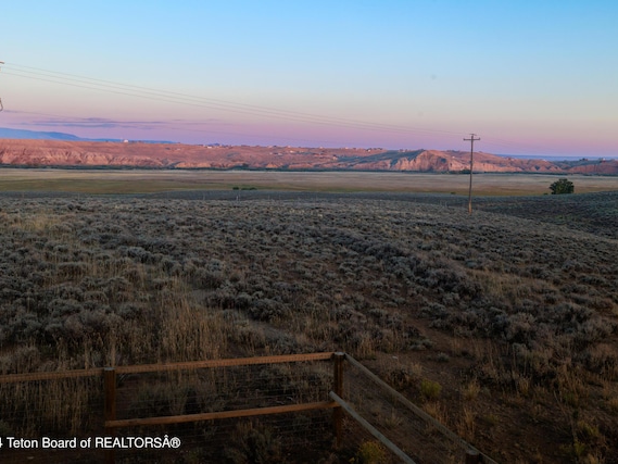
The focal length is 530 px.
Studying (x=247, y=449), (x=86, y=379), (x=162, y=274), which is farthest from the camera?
(x=162, y=274)

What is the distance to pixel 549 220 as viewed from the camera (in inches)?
1902

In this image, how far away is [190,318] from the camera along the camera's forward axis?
10578 mm

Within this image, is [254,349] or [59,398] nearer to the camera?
[59,398]

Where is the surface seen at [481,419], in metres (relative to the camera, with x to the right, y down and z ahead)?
(2.37, 2.58, 7.20)

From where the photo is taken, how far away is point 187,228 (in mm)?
23893

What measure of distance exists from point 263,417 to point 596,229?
4158 centimetres

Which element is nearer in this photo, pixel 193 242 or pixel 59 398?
pixel 59 398

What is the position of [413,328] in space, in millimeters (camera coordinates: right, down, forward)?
(2303, 2134, 11586)

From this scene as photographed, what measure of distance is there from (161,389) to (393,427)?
320cm

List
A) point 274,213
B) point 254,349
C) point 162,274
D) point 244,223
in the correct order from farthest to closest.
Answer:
point 274,213 > point 244,223 > point 162,274 > point 254,349

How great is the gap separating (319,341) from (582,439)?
15.9 ft

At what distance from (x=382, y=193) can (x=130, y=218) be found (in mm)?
54266

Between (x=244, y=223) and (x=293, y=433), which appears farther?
(x=244, y=223)

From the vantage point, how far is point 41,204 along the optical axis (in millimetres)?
33179

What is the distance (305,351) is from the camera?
9320 mm

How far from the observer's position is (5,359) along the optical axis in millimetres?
7999

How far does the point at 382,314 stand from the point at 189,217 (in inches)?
687

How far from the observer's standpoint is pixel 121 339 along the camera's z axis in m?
9.57

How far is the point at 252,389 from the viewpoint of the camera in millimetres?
7741

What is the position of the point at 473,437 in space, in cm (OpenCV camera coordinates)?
(206, 258, 660)

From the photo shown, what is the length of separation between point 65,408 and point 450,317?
860cm

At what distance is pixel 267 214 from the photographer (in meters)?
32.2
